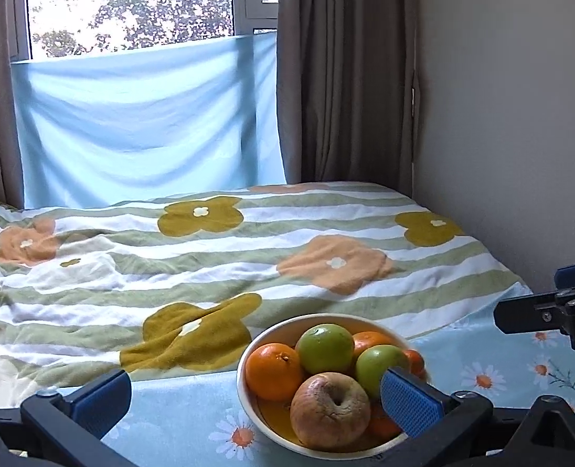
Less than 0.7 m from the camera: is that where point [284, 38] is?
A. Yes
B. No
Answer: B
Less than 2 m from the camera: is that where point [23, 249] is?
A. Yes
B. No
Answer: A
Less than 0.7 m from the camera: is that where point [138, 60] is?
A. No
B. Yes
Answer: A
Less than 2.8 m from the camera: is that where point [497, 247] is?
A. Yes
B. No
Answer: A
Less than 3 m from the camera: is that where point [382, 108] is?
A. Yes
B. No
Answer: A
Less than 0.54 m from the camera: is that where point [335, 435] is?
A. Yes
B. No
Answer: A
